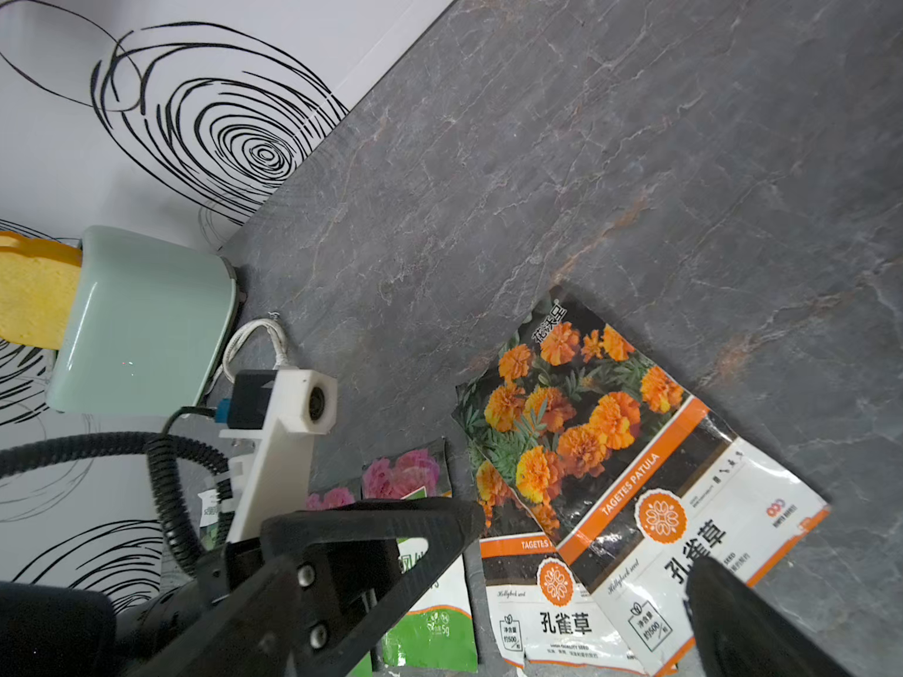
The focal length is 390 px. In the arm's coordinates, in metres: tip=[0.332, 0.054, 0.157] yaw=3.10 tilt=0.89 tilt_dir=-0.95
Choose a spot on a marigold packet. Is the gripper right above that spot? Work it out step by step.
Marigold packet: at (551, 625)
Where the gripper would land: (660, 501)
Gap right in the image ≈ -0.069 m
Gap up in the image ≈ -0.073 m
Image right, in the arm's axes = (cos(yaw), sin(yaw)) = (cos(3.10), sin(3.10)) = (-0.999, 0.042)
Image up, in the arm's axes = (-sin(yaw), cos(yaw)) = (-0.042, -0.999)
Move = gap right × image right + gap up × image up = -0.069 × (-0.999, 0.042) + (-0.073) × (-0.042, -0.999) = (0.072, 0.070) m
Goal = tip + move = (0.332, 0.054) + (0.072, 0.070) = (0.404, 0.124) m
Distance to move = √(0.072² + 0.070²) = 0.100 m
Lined up (within 0.02 m)? 0.100 ≥ 0.02, so no
